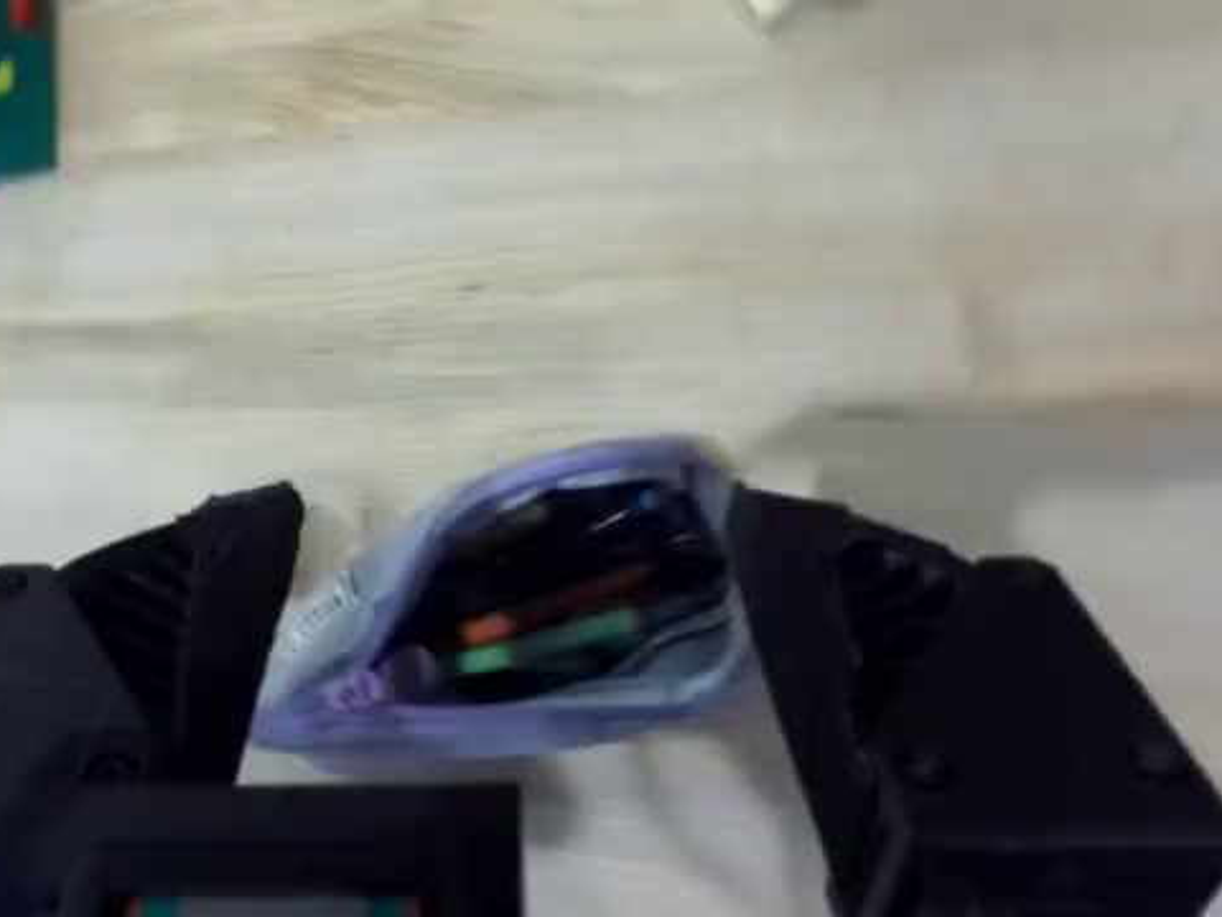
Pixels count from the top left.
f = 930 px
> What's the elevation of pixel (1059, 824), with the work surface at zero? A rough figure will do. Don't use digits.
Eleven inches
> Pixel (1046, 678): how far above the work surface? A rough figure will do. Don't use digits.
Eleven inches
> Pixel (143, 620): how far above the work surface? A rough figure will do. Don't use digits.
Eleven inches
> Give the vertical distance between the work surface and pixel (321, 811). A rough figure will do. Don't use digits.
Twelve inches
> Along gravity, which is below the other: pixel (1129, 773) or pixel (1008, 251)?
Pixel (1008, 251)
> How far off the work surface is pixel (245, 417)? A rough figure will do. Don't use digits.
Zero inches
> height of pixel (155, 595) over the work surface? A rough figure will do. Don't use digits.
Eleven inches
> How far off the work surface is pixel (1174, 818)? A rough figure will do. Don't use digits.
Eleven inches
